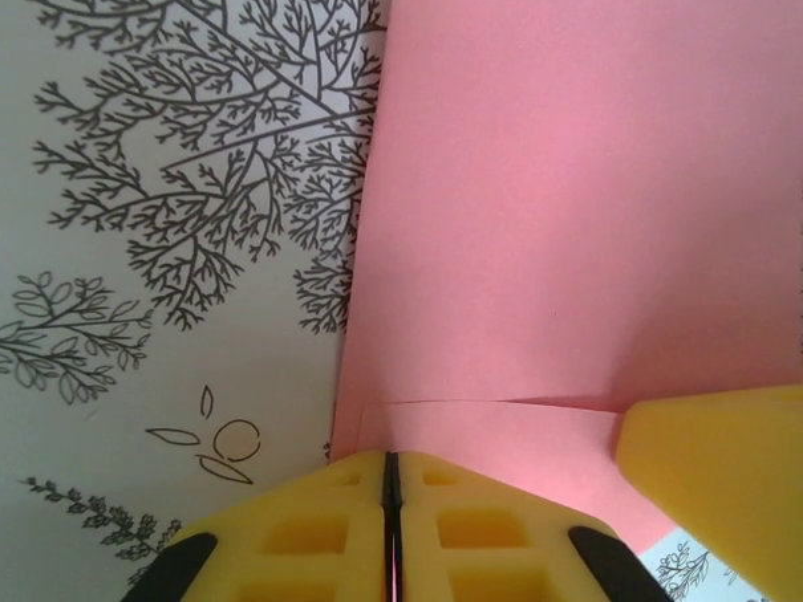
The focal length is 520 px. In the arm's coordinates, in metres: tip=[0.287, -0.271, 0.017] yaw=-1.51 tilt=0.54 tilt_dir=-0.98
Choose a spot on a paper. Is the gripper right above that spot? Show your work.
Paper: pixel (564, 192)
Going straight down, the gripper lands at: (388, 469)
Error right in the picture ≈ 0.035 m
Error up in the picture ≈ 0.050 m
Picture right, in the arm's axes = (cos(yaw), sin(yaw)) = (cos(-1.51), sin(-1.51)) = (0.061, -0.998)
Picture up, in the arm's axes = (-sin(yaw), cos(yaw)) = (0.998, 0.061)
Move = error right × picture right + error up × picture up = 0.035 × (0.061, -0.998) + 0.050 × (0.998, 0.061) = (0.052, -0.032) m
New position = tip + move = (0.287, -0.271) + (0.052, -0.032) = (0.339, -0.303) m
Distance to move = √(0.052² + (-0.032)²) = 0.061 m
Lined up (within 0.02 m)? 0.061 ≥ 0.02, so no
